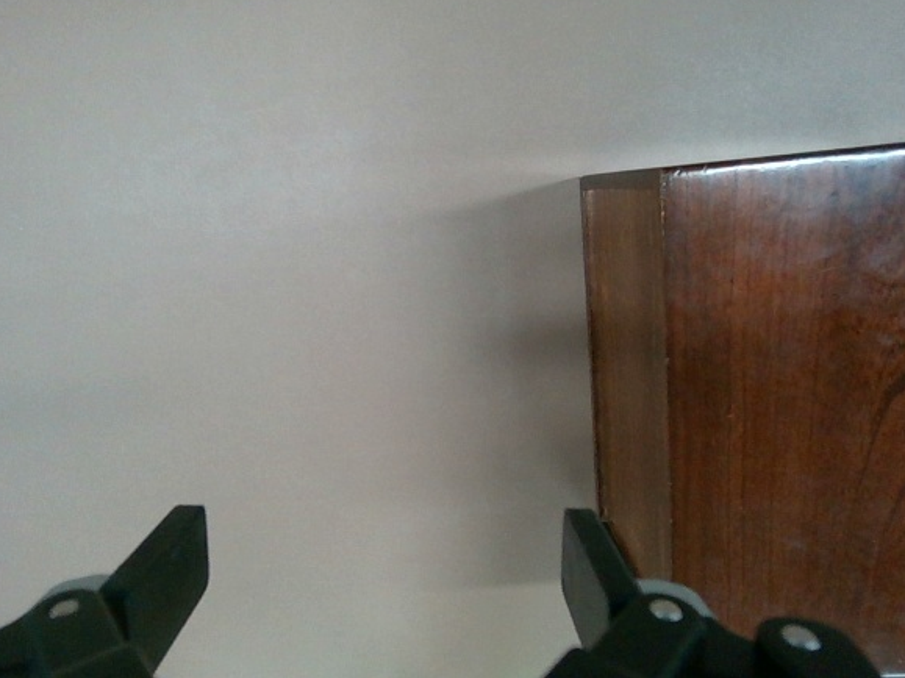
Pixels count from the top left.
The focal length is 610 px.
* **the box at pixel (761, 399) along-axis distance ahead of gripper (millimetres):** 201
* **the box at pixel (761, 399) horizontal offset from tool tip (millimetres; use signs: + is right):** +216
